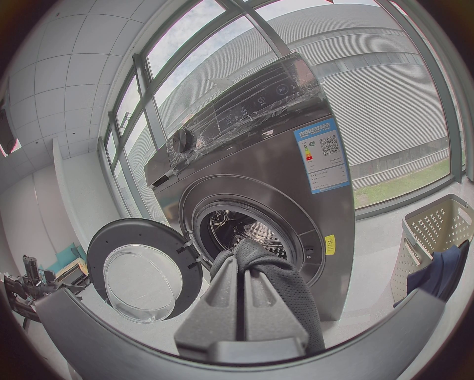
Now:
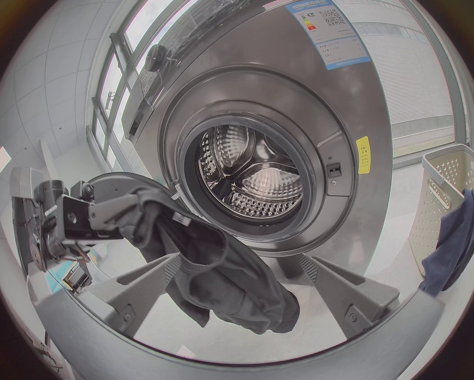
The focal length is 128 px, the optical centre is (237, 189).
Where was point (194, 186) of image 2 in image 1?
[205, 237]
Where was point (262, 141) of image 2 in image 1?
hidden
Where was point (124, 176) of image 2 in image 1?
[147, 223]
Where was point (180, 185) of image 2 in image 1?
[193, 235]
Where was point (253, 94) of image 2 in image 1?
[256, 197]
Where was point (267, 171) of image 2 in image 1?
hidden
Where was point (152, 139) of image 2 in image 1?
[174, 198]
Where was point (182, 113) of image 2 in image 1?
[201, 191]
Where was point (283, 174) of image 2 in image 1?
hidden
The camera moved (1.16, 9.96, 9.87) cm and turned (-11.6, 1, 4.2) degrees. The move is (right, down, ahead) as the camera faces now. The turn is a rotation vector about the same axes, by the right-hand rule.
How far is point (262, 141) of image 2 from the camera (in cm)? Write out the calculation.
In image 1: hidden, so can't triangulate
Depth ≈ 46.7 cm
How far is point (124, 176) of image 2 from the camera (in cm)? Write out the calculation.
In image 1: (147, 223)
Lens distortion: too large to triangulate
Depth ≈ 28.0 cm
